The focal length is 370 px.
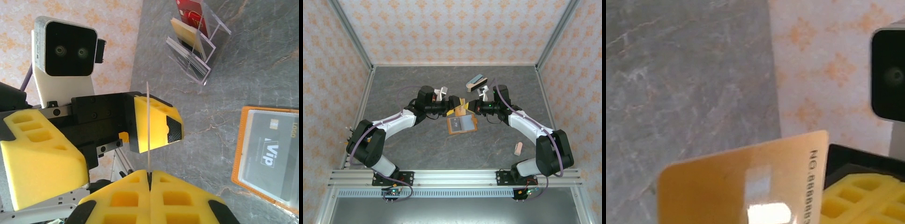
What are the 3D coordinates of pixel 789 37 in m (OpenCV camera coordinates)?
(0.060, -0.130, 0.682)

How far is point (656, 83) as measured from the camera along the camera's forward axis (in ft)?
1.101

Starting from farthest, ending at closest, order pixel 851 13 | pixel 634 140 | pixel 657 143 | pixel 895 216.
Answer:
pixel 851 13, pixel 657 143, pixel 634 140, pixel 895 216

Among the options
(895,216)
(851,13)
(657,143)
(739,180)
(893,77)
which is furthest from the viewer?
(851,13)

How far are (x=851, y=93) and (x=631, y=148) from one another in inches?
17.47

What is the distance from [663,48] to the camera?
35.1 centimetres

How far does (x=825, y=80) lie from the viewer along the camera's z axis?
0.663 meters

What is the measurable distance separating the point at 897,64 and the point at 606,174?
0.215 meters

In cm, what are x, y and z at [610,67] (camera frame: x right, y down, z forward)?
(-11.2, -3.4, 28.6)

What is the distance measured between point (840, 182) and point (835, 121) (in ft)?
1.718

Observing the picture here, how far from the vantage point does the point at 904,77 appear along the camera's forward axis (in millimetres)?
156

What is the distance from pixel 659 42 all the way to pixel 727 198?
29.1cm

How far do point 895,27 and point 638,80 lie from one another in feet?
0.728

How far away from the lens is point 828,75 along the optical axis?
66.1cm

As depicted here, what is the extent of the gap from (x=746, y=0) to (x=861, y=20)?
0.207 m

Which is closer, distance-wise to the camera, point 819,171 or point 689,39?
point 819,171

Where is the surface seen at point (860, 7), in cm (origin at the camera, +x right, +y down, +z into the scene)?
(17.2, -16.8, 63.4)

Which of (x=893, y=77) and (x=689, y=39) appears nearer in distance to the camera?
(x=893, y=77)

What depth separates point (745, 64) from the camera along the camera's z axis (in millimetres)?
523

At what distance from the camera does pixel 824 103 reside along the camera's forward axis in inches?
26.23

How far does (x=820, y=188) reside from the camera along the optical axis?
9.7 cm

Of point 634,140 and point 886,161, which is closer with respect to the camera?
point 886,161

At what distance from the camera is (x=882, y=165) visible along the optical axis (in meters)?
0.172
